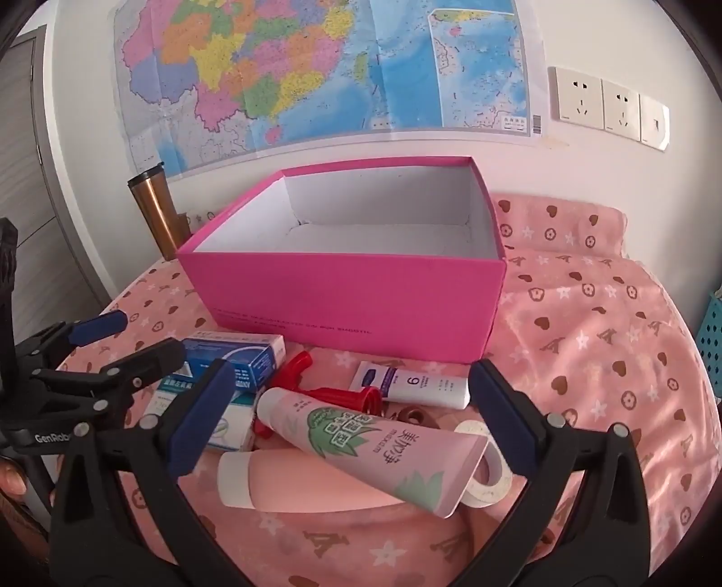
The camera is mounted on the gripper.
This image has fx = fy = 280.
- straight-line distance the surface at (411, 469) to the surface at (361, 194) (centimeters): 37
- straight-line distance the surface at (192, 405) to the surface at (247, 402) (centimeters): 15
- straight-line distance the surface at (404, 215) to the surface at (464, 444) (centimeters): 35
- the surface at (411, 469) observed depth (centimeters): 11
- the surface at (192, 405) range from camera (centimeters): 7
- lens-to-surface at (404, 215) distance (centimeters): 40
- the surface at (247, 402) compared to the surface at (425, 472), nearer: surface at (425, 472)
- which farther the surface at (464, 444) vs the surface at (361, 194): surface at (361, 194)
